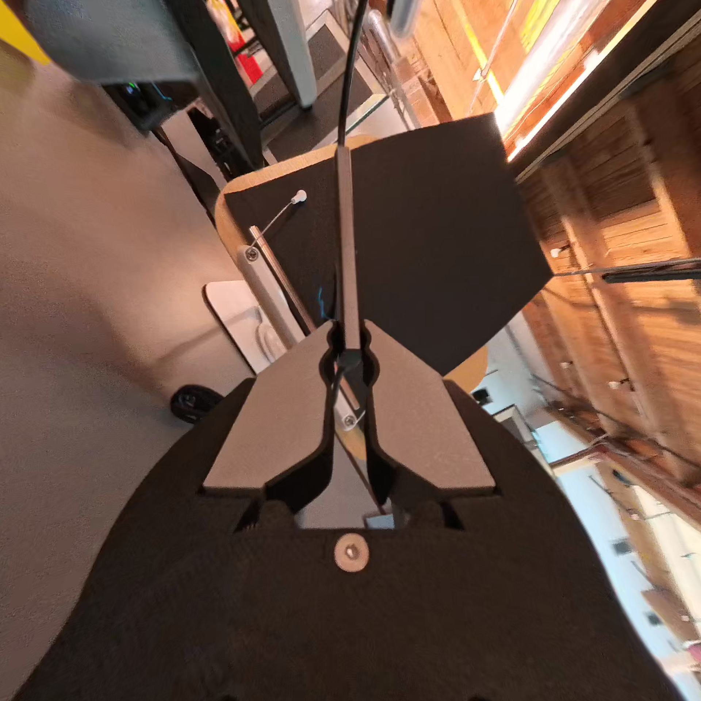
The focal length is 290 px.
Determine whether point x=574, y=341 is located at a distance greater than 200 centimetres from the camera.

Yes.

